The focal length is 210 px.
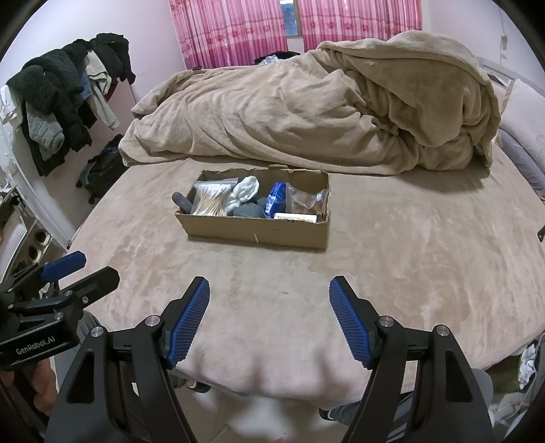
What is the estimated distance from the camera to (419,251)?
0.295m

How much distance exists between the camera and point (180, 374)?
0.255 metres

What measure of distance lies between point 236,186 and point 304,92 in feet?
0.890

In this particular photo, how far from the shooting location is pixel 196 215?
1.060 feet

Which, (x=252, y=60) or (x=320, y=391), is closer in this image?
(x=320, y=391)

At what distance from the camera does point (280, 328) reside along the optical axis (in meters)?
0.260

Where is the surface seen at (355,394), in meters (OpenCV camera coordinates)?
(0.113, 0.223, 0.189)

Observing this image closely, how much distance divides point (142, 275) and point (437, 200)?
643 mm

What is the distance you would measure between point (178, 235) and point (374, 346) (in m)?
0.392

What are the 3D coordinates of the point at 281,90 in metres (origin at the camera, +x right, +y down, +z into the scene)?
(0.030, -0.325, 0.439)

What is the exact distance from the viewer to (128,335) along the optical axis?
0.067m

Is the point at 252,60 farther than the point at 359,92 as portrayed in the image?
Yes

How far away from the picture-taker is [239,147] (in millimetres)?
504

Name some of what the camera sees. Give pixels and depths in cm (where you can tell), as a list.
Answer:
- clear bag (304, 201)
- dark grey sock (181, 201): 34.7 cm
- shallow cardboard box (255, 229): 31.9 cm
- dark bag (102, 170): 110.2 cm
- rack (57, 102)
- blue packet (275, 197): 33.0 cm

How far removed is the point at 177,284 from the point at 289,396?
246mm

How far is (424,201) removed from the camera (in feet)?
1.221

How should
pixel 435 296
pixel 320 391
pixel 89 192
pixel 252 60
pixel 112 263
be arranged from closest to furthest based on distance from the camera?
pixel 320 391 < pixel 435 296 < pixel 112 263 < pixel 89 192 < pixel 252 60

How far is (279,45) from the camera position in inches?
73.22
